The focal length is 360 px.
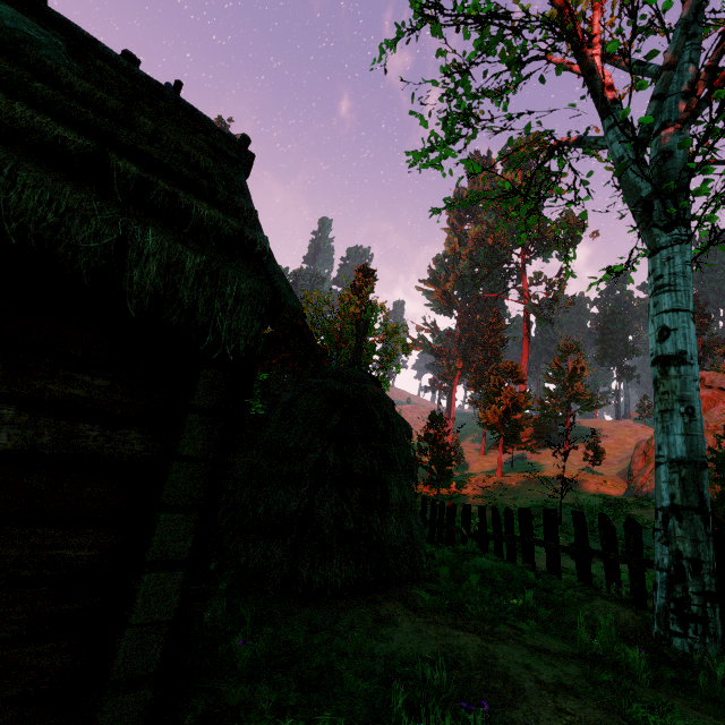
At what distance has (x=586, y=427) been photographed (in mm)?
62906

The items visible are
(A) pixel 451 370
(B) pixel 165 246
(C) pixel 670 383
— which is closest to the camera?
(B) pixel 165 246

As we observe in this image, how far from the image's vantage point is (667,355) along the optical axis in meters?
5.18

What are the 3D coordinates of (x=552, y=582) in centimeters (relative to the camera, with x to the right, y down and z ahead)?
(331, 385, 633)

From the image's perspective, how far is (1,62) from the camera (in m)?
3.03

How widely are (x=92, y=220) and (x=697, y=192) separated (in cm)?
761

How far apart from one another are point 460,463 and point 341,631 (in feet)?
178

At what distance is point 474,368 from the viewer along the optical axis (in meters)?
62.7

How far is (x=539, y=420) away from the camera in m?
55.2

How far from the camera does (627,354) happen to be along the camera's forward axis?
6962 centimetres

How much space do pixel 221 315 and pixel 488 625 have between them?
13.5 ft

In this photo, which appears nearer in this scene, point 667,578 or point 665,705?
point 665,705

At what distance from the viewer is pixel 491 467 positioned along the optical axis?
5109cm

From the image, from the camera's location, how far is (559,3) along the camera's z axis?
242 inches

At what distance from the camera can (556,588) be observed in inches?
242

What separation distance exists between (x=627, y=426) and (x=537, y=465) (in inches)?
1116

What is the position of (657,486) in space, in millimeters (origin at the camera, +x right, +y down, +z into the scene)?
(4093, 1720, 5027)

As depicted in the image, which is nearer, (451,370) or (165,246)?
(165,246)

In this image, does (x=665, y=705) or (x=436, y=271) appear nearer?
(x=665, y=705)

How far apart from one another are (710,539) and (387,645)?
435 cm

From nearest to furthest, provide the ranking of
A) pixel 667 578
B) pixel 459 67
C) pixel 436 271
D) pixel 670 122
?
pixel 667 578, pixel 670 122, pixel 459 67, pixel 436 271

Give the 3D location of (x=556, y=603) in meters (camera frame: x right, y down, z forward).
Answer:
(3.07, 3.80, 5.73)

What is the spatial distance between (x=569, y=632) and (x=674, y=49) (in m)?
8.99
